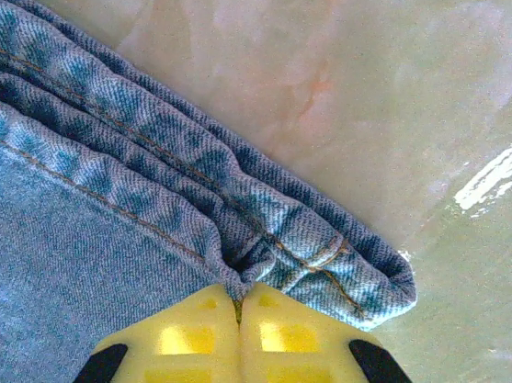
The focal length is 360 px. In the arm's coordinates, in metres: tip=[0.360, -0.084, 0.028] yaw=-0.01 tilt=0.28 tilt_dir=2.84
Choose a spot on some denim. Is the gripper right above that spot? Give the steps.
Denim: pixel (95, 199)
Spot straight below the gripper: (250, 270)
Gap right in the image: about -0.044 m
Gap up in the image: about 0.022 m
Image right, in the arm's axes = (cos(yaw), sin(yaw)) = (cos(-0.01), sin(-0.01)) = (1.000, -0.010)
Image up, in the arm's axes = (-sin(yaw), cos(yaw)) = (0.010, 1.000)
Move = gap right * image right + gap up * image up = -0.044 * (1.000, -0.010) + 0.022 * (0.010, 1.000) = (-0.044, 0.022) m
Goal = tip + move = (0.360, -0.084) + (-0.044, 0.022) = (0.316, -0.062) m
Length of the move = sqrt((-0.044)^2 + 0.022^2) = 0.049 m
Lined up (within 0.02 m)? 0.049 >= 0.02, so no
